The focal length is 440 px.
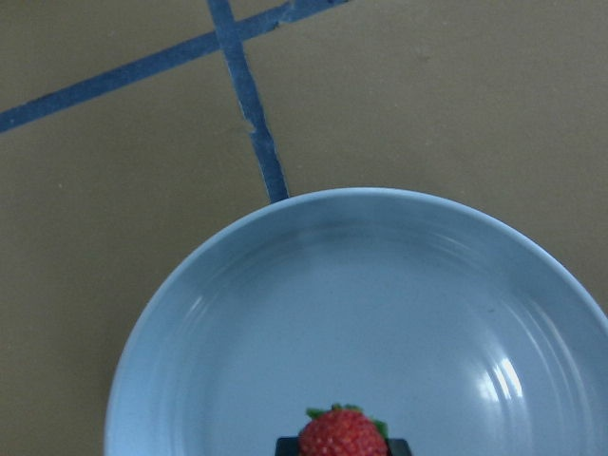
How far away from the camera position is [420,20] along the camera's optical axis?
0.192 metres

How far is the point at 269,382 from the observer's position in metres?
0.187

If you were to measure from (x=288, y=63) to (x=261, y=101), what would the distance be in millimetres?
21

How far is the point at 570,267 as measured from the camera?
0.179m

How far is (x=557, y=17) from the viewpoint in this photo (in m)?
0.185

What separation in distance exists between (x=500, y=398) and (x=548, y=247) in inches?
2.54

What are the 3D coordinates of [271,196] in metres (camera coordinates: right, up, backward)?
(-0.015, 0.014, -0.195)

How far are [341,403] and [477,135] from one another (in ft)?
0.415

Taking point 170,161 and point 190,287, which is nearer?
point 190,287

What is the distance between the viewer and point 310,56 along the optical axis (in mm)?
196

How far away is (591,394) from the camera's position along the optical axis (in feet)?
0.546

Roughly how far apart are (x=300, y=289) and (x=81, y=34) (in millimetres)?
159

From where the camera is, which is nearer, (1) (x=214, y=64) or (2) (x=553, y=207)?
(2) (x=553, y=207)

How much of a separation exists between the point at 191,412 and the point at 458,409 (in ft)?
0.365

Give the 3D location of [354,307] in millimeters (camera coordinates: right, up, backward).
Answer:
(21, -34, -184)

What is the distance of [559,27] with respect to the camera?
18.5 centimetres

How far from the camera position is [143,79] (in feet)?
0.670

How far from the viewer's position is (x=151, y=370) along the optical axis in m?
0.179

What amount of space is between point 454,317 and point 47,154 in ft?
0.652

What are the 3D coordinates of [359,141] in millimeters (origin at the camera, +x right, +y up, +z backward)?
(24, 37, -192)

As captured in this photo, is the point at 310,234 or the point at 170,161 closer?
the point at 310,234
